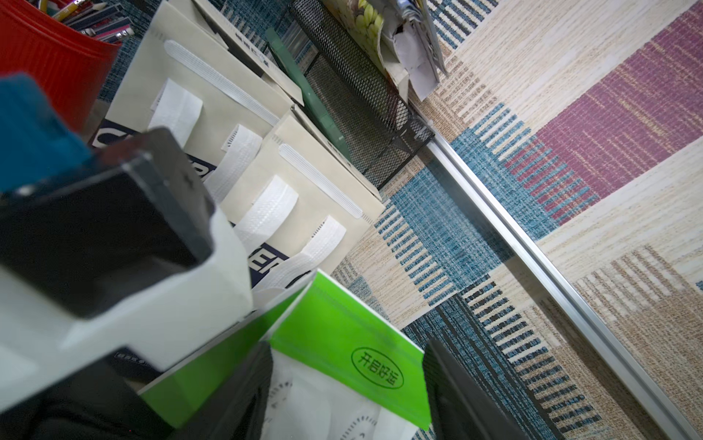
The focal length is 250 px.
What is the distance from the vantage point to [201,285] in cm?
6.0

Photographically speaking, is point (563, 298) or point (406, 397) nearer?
point (406, 397)

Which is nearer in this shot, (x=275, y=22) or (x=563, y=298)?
(x=563, y=298)

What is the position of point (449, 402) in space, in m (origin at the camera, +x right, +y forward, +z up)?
(0.031, 0.075, -0.052)

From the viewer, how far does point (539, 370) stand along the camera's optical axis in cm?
41.0

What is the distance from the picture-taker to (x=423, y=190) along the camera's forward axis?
19.38 inches

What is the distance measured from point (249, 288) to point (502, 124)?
0.493 metres

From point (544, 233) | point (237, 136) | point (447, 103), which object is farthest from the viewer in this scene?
point (447, 103)

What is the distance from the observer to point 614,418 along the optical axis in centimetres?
36.9

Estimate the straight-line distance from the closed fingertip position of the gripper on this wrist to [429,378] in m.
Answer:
0.030

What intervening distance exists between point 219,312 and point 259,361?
1.19 inches

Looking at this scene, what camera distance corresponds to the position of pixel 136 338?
58 millimetres

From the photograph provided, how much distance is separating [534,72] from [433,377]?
0.503 metres

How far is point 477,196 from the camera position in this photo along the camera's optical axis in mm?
421

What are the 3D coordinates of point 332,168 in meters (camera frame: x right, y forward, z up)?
(-0.013, 0.213, 0.039)

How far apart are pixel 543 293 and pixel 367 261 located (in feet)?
1.026

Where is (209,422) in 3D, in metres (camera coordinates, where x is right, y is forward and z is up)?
(-0.034, 0.060, -0.046)

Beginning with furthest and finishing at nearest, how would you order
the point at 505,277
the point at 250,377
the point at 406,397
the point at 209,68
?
the point at 505,277 > the point at 209,68 > the point at 406,397 > the point at 250,377

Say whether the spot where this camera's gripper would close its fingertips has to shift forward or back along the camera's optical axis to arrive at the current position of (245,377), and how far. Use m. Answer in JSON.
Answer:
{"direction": "back", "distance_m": 0.020}

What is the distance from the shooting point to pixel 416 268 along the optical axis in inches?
19.62

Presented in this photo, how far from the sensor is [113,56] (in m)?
0.305

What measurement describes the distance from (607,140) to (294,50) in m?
0.636

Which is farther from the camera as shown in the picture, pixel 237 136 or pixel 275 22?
pixel 275 22

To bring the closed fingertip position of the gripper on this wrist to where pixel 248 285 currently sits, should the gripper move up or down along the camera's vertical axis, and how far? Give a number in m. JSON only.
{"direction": "up", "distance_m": 0.033}

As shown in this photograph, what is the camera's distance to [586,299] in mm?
382

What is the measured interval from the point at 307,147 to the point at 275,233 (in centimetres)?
7.2

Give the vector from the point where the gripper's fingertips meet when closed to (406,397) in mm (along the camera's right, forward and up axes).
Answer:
(31, 36, -38)
